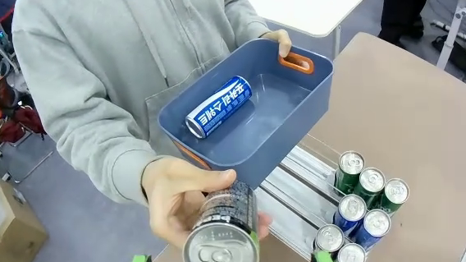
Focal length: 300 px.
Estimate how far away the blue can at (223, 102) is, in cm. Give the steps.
Physical span: about 14.2 cm
Endpoints: (191, 130), (248, 82)
Span in pixels = sqrt((248 - 191)^2 + (130 - 82)^2) = 75 px
Depth = focal length * physical span / span in pixels = 300 * 14.2 / 75 = 56.8 cm
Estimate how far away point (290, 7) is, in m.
1.048
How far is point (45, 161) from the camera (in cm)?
214.9
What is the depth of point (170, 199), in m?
0.282
